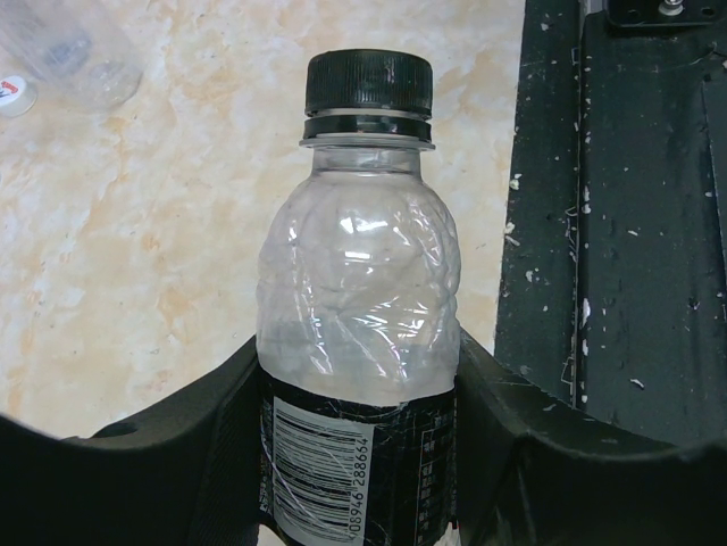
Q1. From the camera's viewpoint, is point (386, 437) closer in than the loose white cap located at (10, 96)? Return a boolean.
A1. true

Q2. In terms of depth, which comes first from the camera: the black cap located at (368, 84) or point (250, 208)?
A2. black cap located at (368, 84)

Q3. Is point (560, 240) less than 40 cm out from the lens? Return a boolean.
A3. true

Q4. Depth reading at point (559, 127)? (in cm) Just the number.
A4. 30.5

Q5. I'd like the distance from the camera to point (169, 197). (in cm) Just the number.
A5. 31.2

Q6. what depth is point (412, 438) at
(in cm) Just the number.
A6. 10.0

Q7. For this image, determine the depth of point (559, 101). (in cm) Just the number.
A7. 31.3

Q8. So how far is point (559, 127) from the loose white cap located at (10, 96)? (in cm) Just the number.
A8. 39.6

